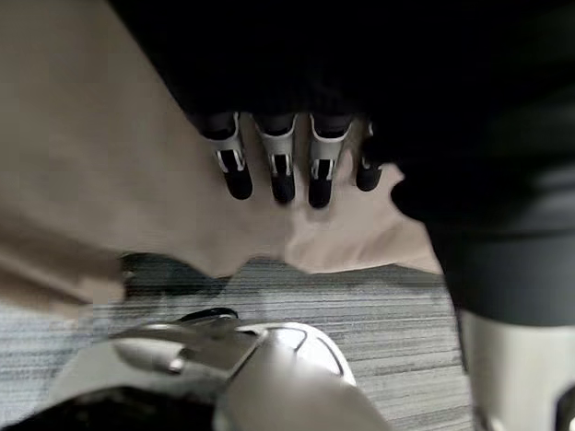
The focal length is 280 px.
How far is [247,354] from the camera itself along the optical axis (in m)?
0.124

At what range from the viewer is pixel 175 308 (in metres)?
0.533

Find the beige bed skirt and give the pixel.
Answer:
(101, 178)

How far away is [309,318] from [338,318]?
0.228 ft

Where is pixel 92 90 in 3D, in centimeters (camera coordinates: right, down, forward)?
(-9.4, -6.0, 13.9)

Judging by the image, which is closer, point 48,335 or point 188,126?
point 188,126

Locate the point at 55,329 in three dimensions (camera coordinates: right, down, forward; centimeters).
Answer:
(-40.0, 19.7, 48.3)

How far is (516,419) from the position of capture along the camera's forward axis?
7.6 cm

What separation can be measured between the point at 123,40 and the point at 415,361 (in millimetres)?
747

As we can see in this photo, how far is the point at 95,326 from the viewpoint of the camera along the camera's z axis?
1.631ft

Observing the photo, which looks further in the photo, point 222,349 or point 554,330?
point 222,349

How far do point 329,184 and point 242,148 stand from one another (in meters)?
0.062

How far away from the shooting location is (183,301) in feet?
1.765

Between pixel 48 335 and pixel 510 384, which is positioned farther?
pixel 48 335

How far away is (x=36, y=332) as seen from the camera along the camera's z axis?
47.6cm

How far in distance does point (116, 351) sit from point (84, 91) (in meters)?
0.123

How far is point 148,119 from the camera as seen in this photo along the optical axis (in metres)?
0.154

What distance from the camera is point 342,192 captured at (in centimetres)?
19.7
